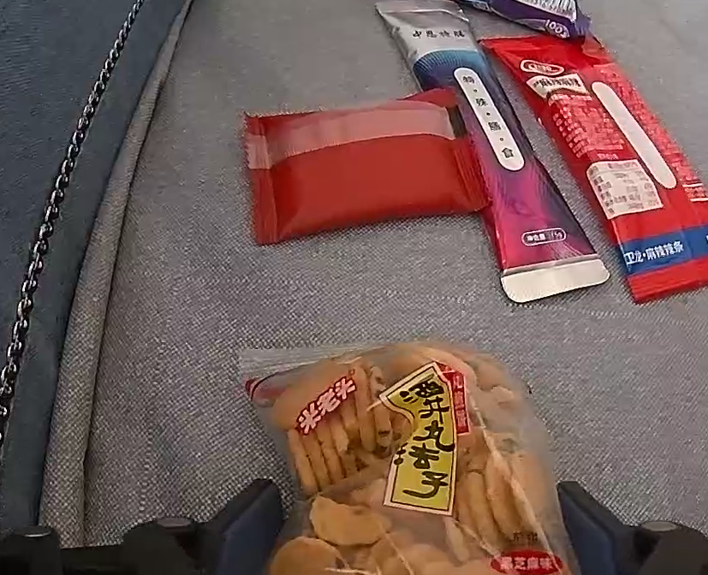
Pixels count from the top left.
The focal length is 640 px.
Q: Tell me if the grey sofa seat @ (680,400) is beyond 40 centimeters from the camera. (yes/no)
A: No
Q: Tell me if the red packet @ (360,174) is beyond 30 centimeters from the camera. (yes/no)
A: No
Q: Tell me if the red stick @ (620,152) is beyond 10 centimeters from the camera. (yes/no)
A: Yes
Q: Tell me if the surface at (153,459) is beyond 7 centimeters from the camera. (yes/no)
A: Yes
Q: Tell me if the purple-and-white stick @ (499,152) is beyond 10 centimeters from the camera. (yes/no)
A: Yes
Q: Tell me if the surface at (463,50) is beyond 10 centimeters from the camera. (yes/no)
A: Yes
